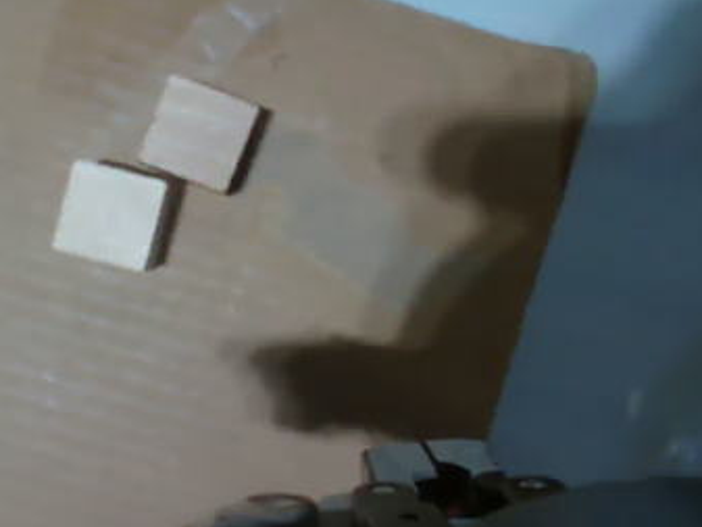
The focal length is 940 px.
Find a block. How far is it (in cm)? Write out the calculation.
Pixel: (203, 121)
Endpoints: (155, 117), (243, 150)
Apparent size = sqrt((243 - 155)^2 + (150 - 117)^2) = 94 px
Actual size ≈ 2.9 cm
Distance = focal length * actual size / apparent size = 940 * 2.9 / 94 = 29.0 cm
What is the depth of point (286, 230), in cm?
32.5
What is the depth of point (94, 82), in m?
0.33
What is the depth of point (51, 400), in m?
0.33
